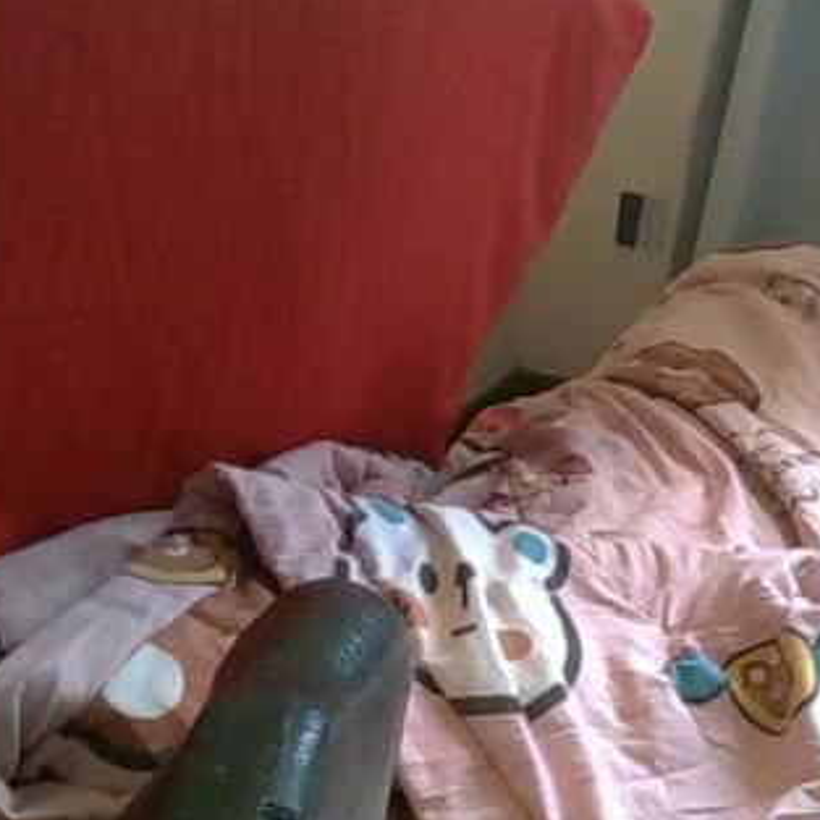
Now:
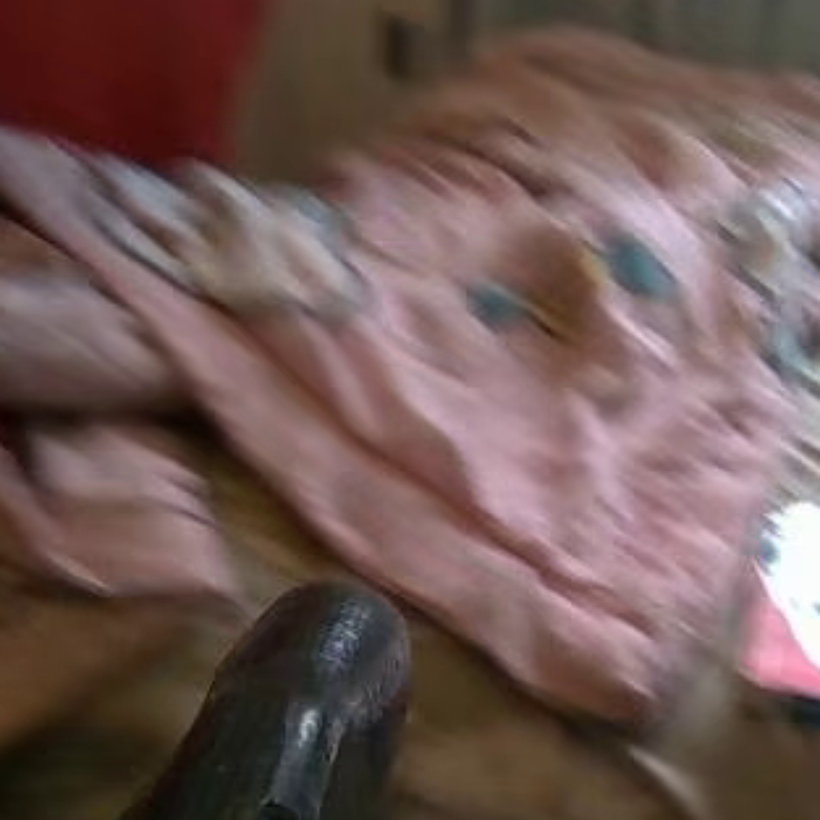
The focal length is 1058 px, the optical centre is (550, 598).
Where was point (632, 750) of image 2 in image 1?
out of view
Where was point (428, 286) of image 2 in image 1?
[635, 638]
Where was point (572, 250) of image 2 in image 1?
[777, 623]
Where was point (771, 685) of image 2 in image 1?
out of view
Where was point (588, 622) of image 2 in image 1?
out of view
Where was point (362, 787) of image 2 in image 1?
on the gripper
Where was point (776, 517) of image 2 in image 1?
out of view
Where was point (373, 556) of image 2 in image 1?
out of view
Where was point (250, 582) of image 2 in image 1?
out of view
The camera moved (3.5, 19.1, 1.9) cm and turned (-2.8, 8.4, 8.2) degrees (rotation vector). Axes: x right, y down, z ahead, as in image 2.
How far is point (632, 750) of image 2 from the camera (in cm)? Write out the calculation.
In image 1: out of view, so can't triangulate
Depth ≈ 43.2 cm
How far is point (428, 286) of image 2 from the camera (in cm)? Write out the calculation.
In image 1: (635, 638)
Lens distortion: small
With the camera's turn undone = (635, 638) rotated by (2.8, -8.4, -8.2) degrees = (481, 585)
Shift in y = 585 - 286 = 299 px
Pixels from centre = 585 - 598 = -13 px
Depth = (focal length · move down - pixels from centre · move ahead) / shift = (1058 · 19.1 - (-13) · 1.9) / 299 = (20207.8 - (-24.7)) / 299 = 20232.5 / 299 = 67.7 cm
